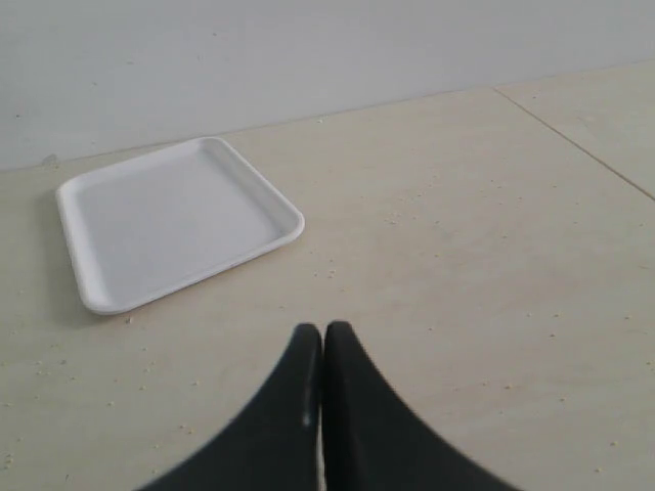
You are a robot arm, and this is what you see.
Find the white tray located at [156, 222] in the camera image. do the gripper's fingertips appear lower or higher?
Lower.
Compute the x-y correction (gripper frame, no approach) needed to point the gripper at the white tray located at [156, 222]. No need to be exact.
16 cm left; 10 cm down.
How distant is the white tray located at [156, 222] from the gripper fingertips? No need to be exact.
~42 cm.
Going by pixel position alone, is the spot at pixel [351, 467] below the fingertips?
Yes.
